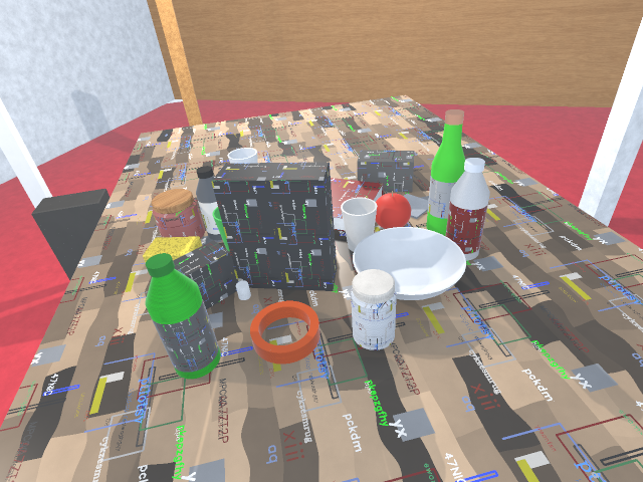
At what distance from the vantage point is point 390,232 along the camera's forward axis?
72.2cm

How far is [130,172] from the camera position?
114.9 centimetres

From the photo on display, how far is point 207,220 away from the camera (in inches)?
31.34

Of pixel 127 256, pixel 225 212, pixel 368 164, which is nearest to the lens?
pixel 225 212

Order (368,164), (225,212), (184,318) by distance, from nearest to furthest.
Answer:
1. (184,318)
2. (225,212)
3. (368,164)

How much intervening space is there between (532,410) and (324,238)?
348 mm

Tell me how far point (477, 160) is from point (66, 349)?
2.307 ft

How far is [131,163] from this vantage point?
120.5 cm

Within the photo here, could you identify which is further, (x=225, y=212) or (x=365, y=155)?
(x=365, y=155)

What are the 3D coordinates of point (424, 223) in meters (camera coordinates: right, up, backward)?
(0.211, 0.036, -0.812)

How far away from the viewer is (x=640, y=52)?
1610 mm

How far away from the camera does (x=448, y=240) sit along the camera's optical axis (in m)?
0.681

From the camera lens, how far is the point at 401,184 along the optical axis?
3.003 ft

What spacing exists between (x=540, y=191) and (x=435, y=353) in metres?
0.539

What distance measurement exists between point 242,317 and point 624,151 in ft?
6.467

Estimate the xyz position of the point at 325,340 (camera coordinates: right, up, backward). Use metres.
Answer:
(0.005, -0.146, -0.581)

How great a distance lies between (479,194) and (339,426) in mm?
409

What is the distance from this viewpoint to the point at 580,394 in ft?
1.581

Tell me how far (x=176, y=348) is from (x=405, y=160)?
623mm

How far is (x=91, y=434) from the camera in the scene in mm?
489

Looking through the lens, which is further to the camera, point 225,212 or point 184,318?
point 225,212

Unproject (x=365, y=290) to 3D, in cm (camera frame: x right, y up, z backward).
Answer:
(5.6, -6.4, -50.7)

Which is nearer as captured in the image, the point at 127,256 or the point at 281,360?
the point at 281,360
